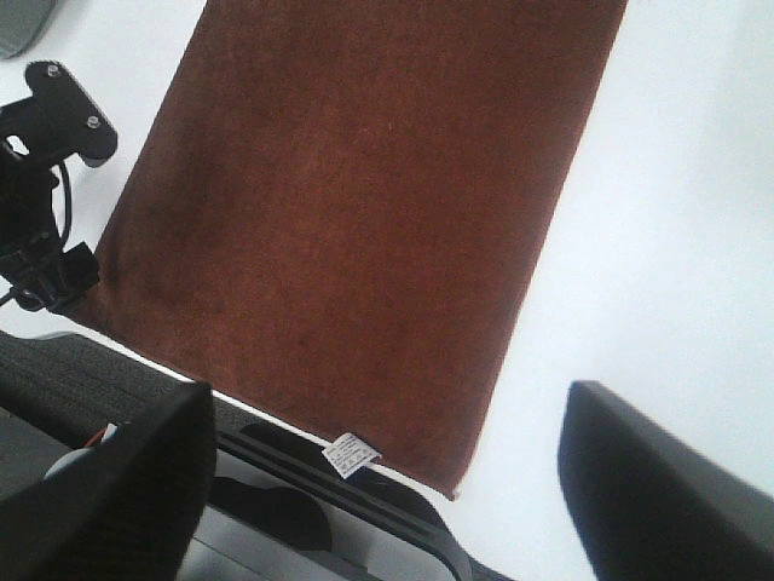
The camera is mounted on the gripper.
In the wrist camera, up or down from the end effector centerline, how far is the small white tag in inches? Down 8in
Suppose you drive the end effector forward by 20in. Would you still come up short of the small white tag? No
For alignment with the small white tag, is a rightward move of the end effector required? No
